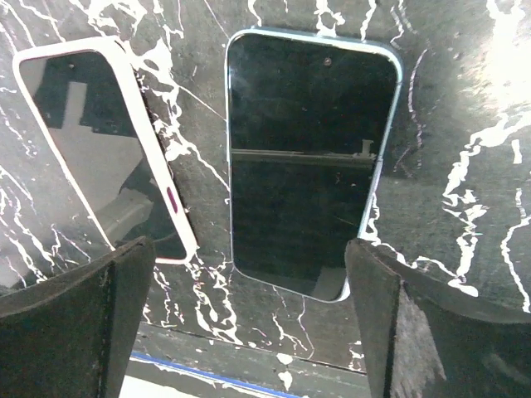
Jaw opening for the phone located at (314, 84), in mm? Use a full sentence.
The phone located at (314, 84) is roughly 77 mm across.
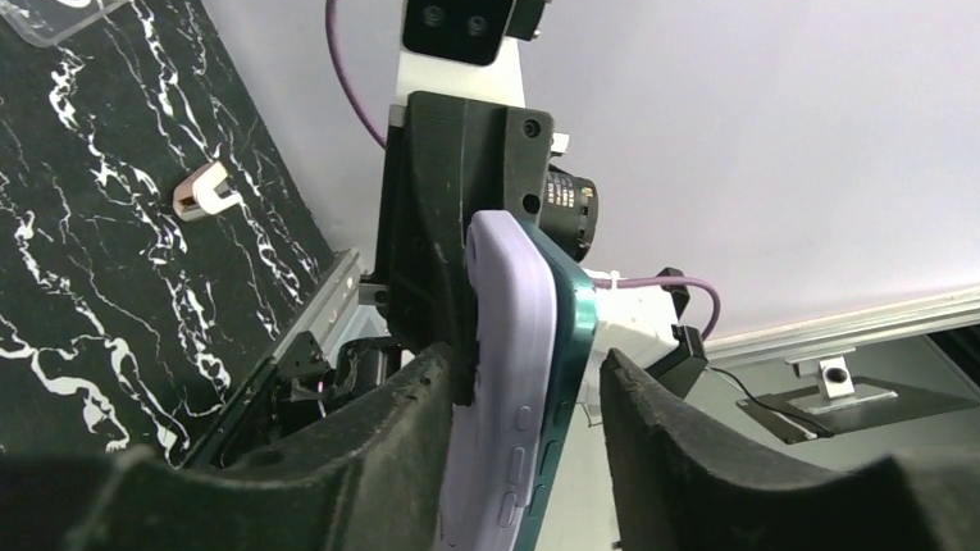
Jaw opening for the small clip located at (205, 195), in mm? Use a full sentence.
The small clip located at (205, 195) is roughly 51 mm across.
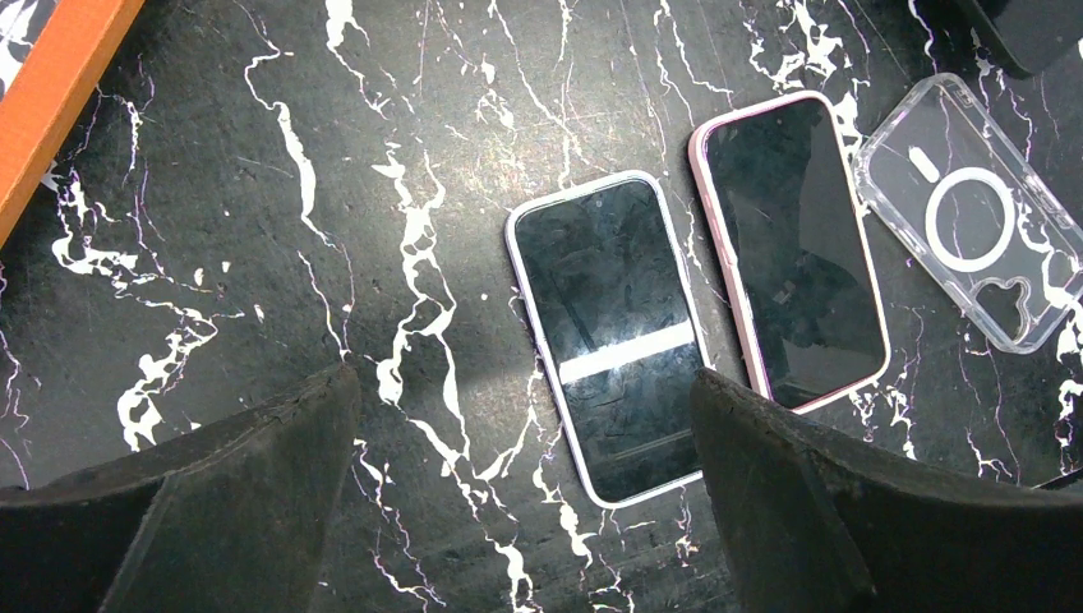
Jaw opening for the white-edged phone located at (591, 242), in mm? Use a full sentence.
The white-edged phone located at (591, 242) is roughly 76 mm across.
